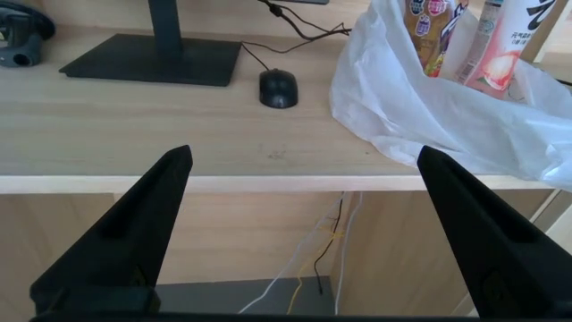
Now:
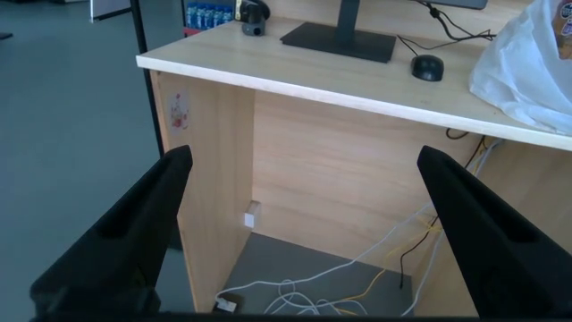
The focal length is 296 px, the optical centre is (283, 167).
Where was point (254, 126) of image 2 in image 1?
hidden
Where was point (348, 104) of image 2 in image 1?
hidden
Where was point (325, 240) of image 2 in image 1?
[234, 269]
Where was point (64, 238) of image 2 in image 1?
out of view
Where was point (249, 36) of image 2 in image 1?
[9, 68]
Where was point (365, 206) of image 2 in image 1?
[265, 225]
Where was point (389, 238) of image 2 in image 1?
[299, 249]
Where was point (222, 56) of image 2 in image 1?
out of view
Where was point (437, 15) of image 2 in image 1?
[280, 13]
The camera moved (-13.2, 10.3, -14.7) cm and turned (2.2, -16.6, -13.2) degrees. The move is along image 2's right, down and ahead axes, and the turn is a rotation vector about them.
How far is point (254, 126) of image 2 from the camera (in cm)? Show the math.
Match in image 1: hidden, so can't triangulate
Depth by eye ~ 104.7 cm
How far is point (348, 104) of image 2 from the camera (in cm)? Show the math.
Match in image 1: hidden, so can't triangulate
Depth by eye ~ 42.6 cm
